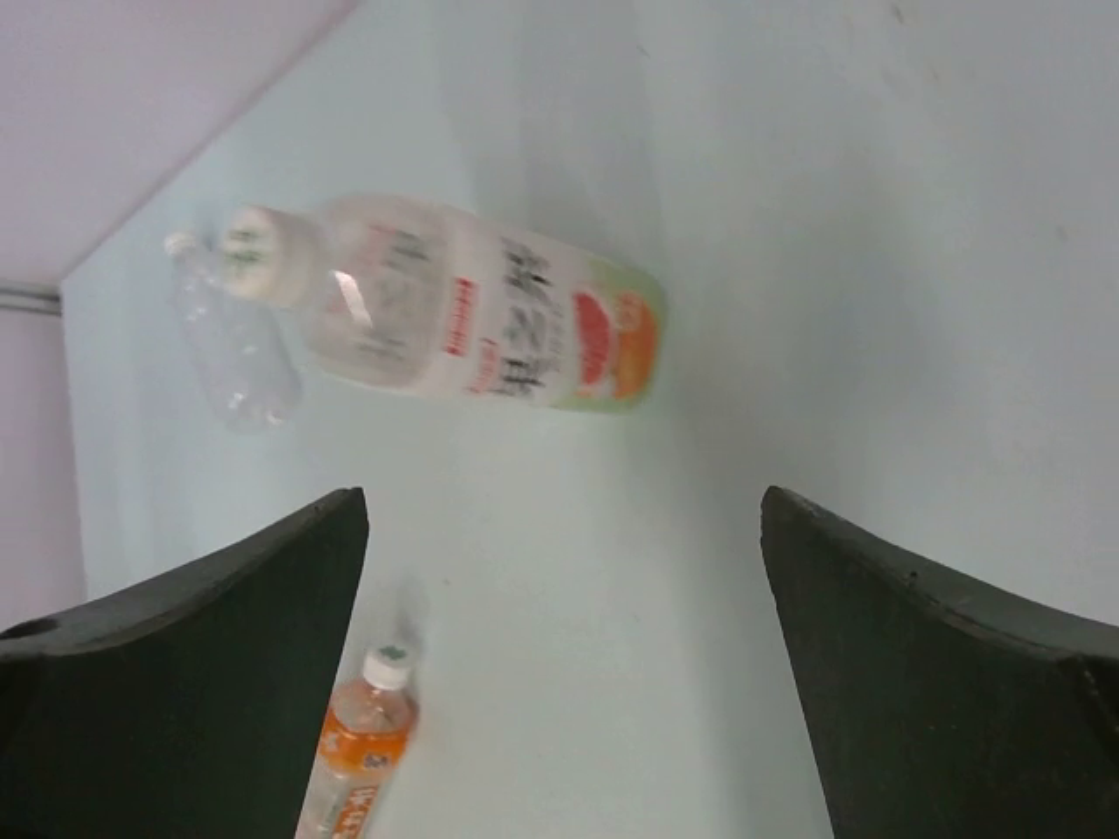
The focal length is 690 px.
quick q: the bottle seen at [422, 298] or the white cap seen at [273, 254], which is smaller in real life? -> white cap
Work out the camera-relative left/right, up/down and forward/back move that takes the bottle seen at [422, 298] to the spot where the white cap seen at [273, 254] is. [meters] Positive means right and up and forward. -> [-0.039, +0.008, -0.029]
